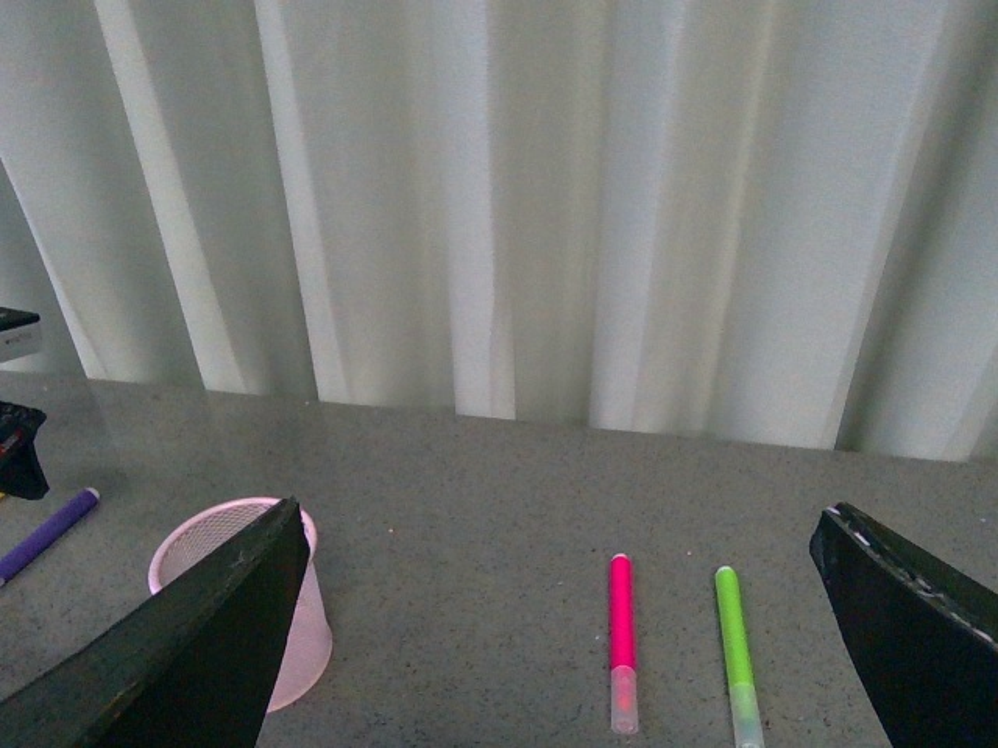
how far left right up down to get on the pink pen @ (622, 630)
(in metres)
Answer: right: 0.07 m, down: 0.28 m
If the gripper were to line up with the cup @ (303, 650), would it shift left or right?
Answer: left
lateral delta fingertips to the green marker @ (735, 649)
(in metres)
Answer: right: 0.14 m
How far must the end effector move forward until its tips are level with the green marker @ (735, 649)? (in metres)
Answer: 0.18 m
